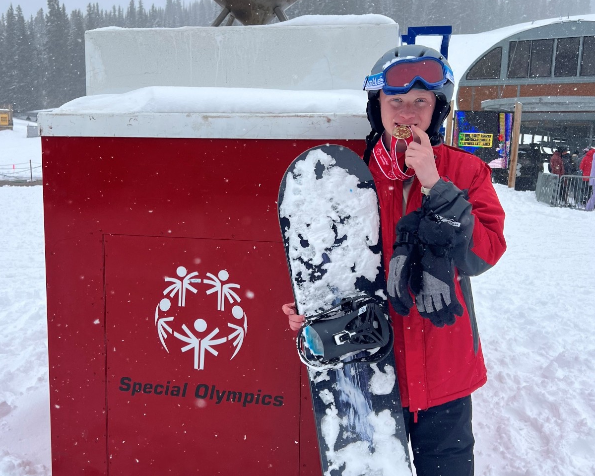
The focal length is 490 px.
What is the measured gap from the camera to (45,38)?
183ft

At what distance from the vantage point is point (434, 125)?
161cm

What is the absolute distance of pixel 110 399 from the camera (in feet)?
7.29

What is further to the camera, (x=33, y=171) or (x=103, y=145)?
(x=33, y=171)

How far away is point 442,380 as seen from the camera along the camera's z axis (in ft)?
5.13

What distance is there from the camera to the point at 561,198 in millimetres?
11719

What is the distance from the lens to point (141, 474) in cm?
227

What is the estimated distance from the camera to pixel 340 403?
1.78 metres

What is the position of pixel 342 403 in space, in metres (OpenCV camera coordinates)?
(0.16, 0.60, 1.77)

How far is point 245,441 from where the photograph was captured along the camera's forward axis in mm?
2146

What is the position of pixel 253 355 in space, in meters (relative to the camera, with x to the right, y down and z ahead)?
(-0.19, 0.50, 2.08)

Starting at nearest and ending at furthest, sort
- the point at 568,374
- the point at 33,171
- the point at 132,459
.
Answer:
the point at 132,459 → the point at 568,374 → the point at 33,171

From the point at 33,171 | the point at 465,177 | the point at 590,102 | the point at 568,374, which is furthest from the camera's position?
the point at 33,171

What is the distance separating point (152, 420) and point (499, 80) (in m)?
20.1

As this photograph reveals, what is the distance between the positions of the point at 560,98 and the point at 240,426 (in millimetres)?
18686

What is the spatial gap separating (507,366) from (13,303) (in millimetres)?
4701

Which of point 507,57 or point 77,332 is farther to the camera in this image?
point 507,57

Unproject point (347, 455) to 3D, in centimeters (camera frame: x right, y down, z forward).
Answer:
(18, 79, 177)

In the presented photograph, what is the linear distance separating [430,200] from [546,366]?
2928 mm

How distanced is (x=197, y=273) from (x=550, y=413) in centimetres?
242

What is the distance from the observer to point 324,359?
5.23 ft

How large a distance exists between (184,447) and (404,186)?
1.53m

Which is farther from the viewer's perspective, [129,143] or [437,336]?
[129,143]
